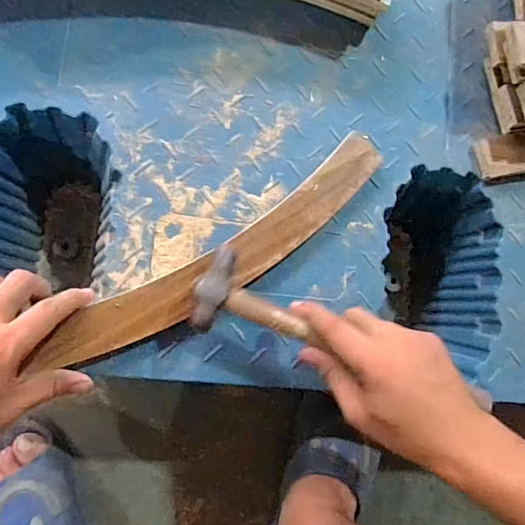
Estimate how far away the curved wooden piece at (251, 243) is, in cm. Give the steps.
Opposite edges: (26, 374), (375, 148)
True size ≈ 39.9 cm
Size in the image = √((375 - 26)² + (374 - 148)²) = 416 px
Focal length ≈ 470 px
Distance = focal length · true size / size in the image = 470 · 39.9 / 416 = 45.1 cm
